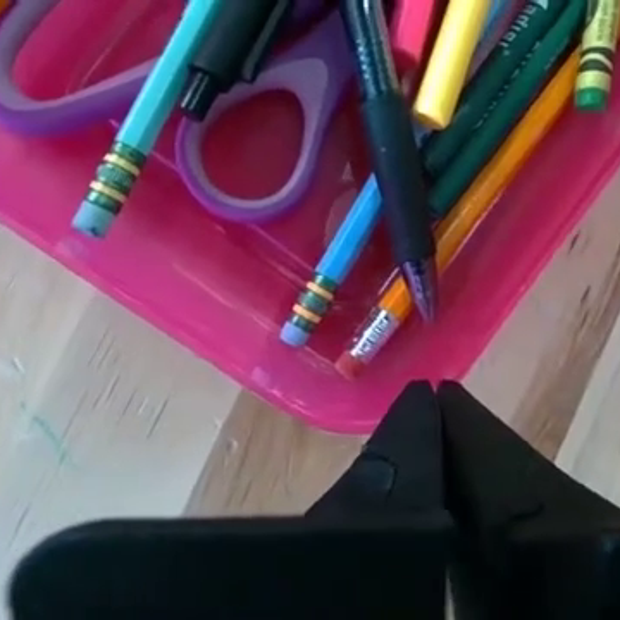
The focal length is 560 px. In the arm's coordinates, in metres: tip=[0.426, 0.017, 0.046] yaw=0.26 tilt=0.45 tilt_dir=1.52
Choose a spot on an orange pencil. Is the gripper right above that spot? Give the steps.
Orange pencil: at (390, 312)
Going straight down, the gripper lands at: (407, 397)
Gap right in the image: about -0.007 m
Gap up in the image: about 0.021 m
Image right, in the arm's axes = (cos(yaw), sin(yaw)) = (cos(0.26), sin(0.26)) = (0.966, 0.257)
Image up, in the arm's axes = (-sin(yaw), cos(yaw)) = (-0.257, 0.966)
Move = gap right * image right + gap up * image up = -0.007 * (0.966, 0.257) + 0.021 * (-0.257, 0.966) = (-0.012, 0.018) m
Target = tip + move = (0.426, 0.017) + (-0.012, 0.018) = (0.414, 0.035) m
Length of the move = sqrt((-0.012)^2 + 0.018^2) = 0.022 m
Lined up (within 0.02 m)? 0.022 >= 0.02, so no
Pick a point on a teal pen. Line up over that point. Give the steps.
Teal pen: at (152, 109)
Going straight down, the gripper lands at: (407, 397)
Gap right in the image: about -0.059 m
Gap up in the image: about 0.062 m
Image right, in the arm's axes = (cos(yaw), sin(yaw)) = (cos(0.26), sin(0.26)) = (0.966, 0.257)
Image up, in the arm's axes = (-sin(yaw), cos(yaw)) = (-0.257, 0.966)
Move = gap right * image right + gap up * image up = -0.059 * (0.966, 0.257) + 0.062 * (-0.257, 0.966) = (-0.073, 0.045) m
Target = tip + move = (0.426, 0.017) + (-0.073, 0.045) = (0.353, 0.062) m
Length of the move = sqrt((-0.073)^2 + 0.045^2) = 0.086 m
Already lined up (within 0.02 m)? 0.086 >= 0.02, so no
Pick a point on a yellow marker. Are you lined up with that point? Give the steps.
Yellow marker: at (446, 68)
Going straight down, the gripper lands at: (407, 397)
Gap right in the image: about 0.003 m
Gap up in the image: about 0.074 m
Image right, in the arm's axes = (cos(yaw), sin(yaw)) = (cos(0.26), sin(0.26)) = (0.966, 0.257)
Image up, in the arm's axes = (-sin(yaw), cos(yaw)) = (-0.257, 0.966)
Move = gap right * image right + gap up * image up = 0.003 * (0.966, 0.257) + 0.074 * (-0.257, 0.966) = (-0.016, 0.072) m
Target = tip + move = (0.426, 0.017) + (-0.016, 0.072) = (0.410, 0.089) m
Length of the move = sqrt((-0.016)^2 + 0.072^2) = 0.074 m
Lined up (within 0.02 m)? 0.074 >= 0.02, so no
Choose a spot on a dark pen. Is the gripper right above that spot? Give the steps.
Dark pen: at (384, 112)
Going straight down, the gripper lands at: (407, 397)
Gap right in the image: about -0.010 m
Gap up in the image: about 0.063 m
Image right, in the arm's axes = (cos(yaw), sin(yaw)) = (cos(0.26), sin(0.26)) = (0.966, 0.257)
Image up, in the arm's axes = (-sin(yaw), cos(yaw)) = (-0.257, 0.966)
Move = gap right * image right + gap up * image up = -0.010 * (0.966, 0.257) + 0.063 * (-0.257, 0.966) = (-0.026, 0.058) m
Target = tip + move = (0.426, 0.017) + (-0.026, 0.058) = (0.400, 0.075) m
Length of the move = sqrt((-0.026)^2 + 0.058^2) = 0.064 m
Lined up (within 0.02 m)? 0.064 >= 0.02, so no
